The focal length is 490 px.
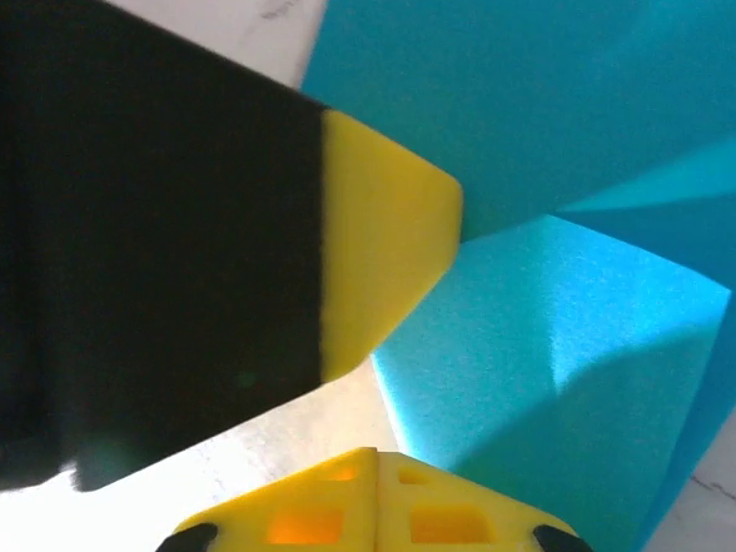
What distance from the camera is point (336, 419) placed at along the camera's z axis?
0.114 meters

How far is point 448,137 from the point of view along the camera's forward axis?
0.093 meters

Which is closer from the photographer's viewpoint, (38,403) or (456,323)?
(38,403)

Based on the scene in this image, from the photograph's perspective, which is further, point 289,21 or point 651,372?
point 289,21

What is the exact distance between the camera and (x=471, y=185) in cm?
9.1

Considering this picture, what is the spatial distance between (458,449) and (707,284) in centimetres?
5.2

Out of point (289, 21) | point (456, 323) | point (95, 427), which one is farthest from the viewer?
point (289, 21)

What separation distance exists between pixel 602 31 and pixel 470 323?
0.053 m

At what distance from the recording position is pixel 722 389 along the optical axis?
70 millimetres

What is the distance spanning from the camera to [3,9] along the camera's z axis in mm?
45

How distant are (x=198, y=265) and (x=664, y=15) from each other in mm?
75

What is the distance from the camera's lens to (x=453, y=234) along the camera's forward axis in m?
0.088

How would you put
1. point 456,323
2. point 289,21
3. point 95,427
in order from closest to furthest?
point 95,427 < point 456,323 < point 289,21

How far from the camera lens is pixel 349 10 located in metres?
0.105

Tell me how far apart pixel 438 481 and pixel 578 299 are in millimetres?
37

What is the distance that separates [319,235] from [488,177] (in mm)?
42

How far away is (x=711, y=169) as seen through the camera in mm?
69

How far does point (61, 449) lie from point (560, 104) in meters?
0.088

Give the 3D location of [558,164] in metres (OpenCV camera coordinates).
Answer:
(0.032, -0.019, 0.082)

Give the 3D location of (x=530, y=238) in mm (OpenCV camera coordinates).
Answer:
(28, -6, 85)

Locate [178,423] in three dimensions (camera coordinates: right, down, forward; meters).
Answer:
(-0.024, 0.019, 0.062)

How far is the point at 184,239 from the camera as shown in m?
0.056
